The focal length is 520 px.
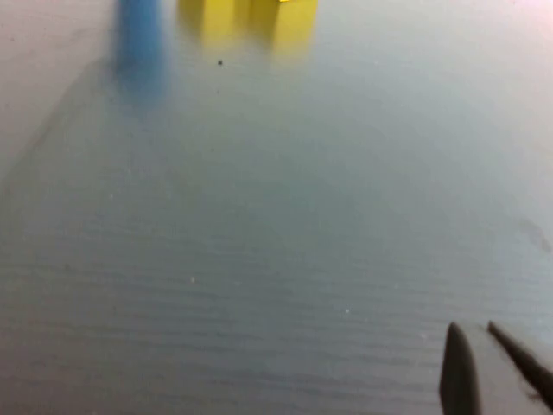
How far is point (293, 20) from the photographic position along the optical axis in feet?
0.924

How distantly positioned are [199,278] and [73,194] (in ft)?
0.157

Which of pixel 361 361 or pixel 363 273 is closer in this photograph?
pixel 361 361

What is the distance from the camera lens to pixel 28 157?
0.164 metres

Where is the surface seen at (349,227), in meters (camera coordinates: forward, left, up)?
(0.167, -0.026, -0.005)

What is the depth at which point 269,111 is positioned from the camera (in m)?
0.210

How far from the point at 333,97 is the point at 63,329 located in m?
0.151

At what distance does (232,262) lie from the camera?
14.8 cm

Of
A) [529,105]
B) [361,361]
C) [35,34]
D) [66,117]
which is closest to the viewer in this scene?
[361,361]

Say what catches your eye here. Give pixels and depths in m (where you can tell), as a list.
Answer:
- blue cone (139,35): 0.238 m
- yellow blocks (251,13)

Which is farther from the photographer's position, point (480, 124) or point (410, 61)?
point (410, 61)

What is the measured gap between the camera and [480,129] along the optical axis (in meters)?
0.229

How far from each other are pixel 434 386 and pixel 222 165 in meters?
0.096

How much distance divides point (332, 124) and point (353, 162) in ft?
0.083

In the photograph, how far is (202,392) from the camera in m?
0.118

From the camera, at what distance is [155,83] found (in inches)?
8.27

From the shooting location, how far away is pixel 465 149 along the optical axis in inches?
8.46

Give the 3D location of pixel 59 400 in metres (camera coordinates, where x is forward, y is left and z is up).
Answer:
(0.111, 0.044, -0.039)
